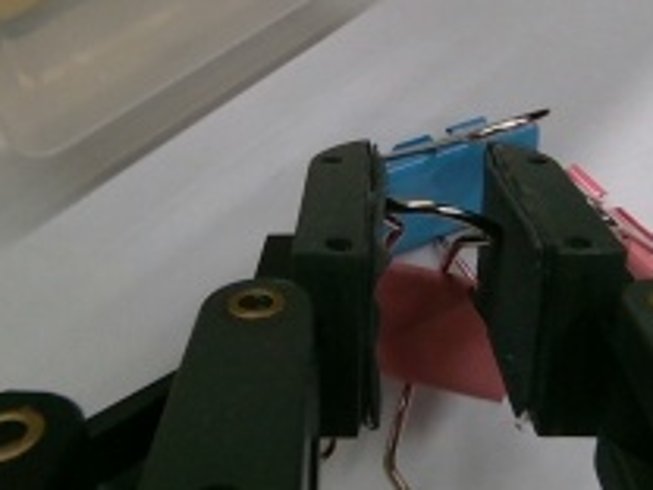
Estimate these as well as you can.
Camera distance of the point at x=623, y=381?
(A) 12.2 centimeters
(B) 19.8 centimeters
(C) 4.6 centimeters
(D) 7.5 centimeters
D
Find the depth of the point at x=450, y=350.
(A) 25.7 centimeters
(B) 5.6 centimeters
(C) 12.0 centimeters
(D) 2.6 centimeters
C
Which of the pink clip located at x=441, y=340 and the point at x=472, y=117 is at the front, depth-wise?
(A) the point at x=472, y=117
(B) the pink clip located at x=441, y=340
B
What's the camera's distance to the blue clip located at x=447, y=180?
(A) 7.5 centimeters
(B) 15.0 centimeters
B
